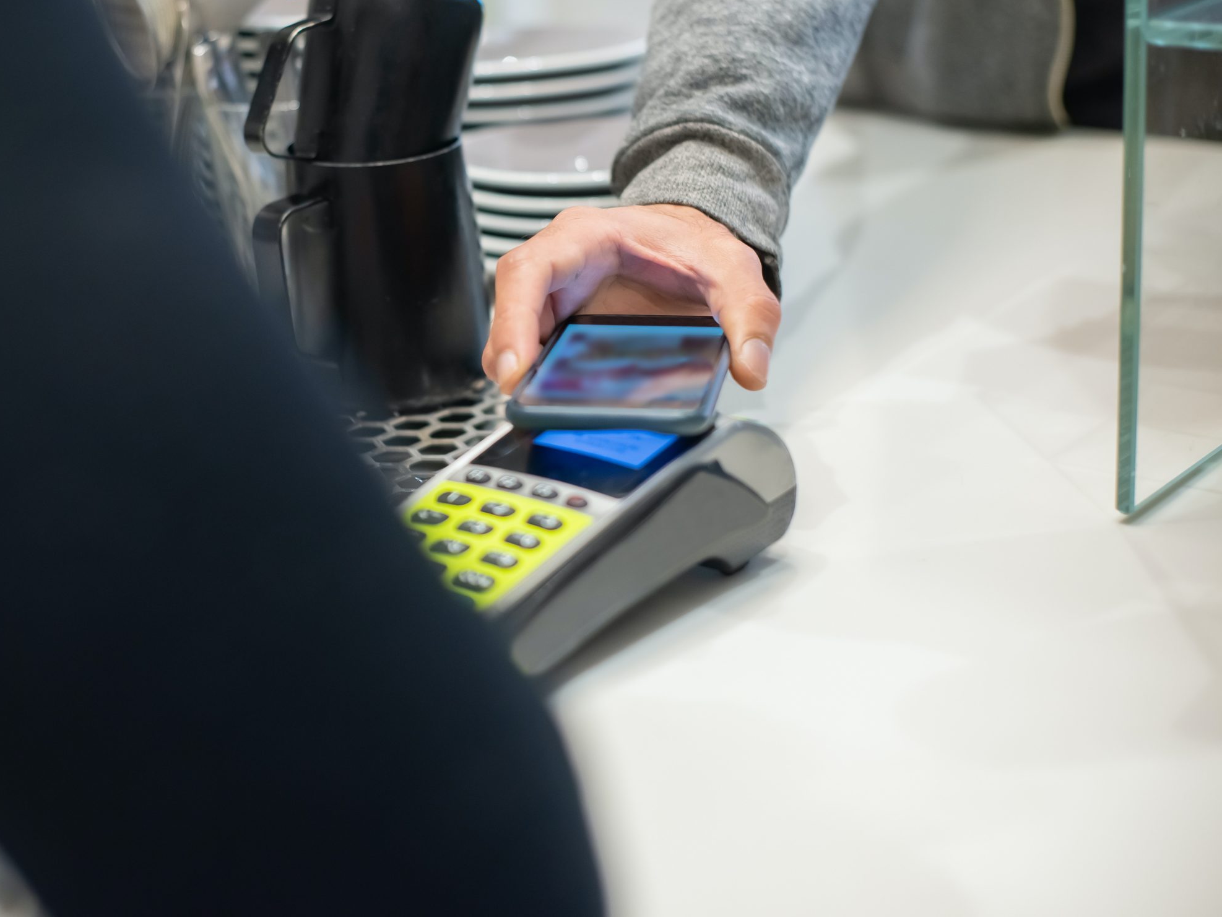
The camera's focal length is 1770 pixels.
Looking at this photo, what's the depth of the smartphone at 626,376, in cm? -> About 68 cm
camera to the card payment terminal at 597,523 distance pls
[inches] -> About 24 in
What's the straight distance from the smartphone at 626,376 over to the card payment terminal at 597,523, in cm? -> About 8 cm
